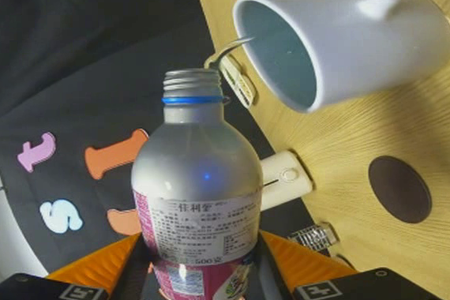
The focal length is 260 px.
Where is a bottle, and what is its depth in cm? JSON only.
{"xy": [198, 173], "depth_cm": 9.8}
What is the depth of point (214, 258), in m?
0.107
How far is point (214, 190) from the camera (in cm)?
9.8
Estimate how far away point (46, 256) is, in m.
0.811
